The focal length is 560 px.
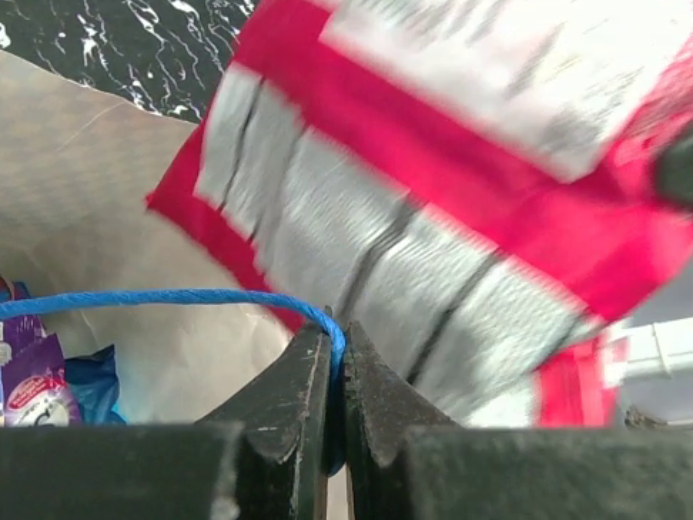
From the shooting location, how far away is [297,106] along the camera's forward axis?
18.2 cm

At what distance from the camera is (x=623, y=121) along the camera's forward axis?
0.455ft

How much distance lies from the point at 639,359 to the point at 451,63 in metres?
0.484

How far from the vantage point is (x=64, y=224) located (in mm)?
380

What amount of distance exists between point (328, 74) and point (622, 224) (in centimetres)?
9.5

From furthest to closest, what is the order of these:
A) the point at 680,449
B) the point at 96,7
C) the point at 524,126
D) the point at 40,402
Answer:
the point at 96,7, the point at 40,402, the point at 524,126, the point at 680,449

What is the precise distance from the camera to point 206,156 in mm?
215

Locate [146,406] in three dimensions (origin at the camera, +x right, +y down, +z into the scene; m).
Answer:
(-0.150, 0.110, 0.417)

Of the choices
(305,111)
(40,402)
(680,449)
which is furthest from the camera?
(40,402)

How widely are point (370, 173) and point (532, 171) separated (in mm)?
47

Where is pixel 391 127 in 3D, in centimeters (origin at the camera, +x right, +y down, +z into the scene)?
(1.3, -3.9, 16.3)

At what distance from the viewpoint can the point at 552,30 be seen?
0.142 meters

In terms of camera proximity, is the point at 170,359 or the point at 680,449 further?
the point at 170,359

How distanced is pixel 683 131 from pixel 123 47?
0.587 metres

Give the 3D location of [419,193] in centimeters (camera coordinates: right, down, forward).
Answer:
(2.1, -1.9, 16.0)

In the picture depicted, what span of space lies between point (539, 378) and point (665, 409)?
0.844 metres

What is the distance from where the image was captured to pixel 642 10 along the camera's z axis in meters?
0.141

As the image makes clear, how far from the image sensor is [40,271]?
1.401 ft

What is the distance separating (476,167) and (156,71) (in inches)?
21.35

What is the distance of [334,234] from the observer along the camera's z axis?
17.7 cm

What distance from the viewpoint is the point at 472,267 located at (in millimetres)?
152

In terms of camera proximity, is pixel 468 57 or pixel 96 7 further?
pixel 96 7

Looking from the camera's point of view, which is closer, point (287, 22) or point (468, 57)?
point (468, 57)
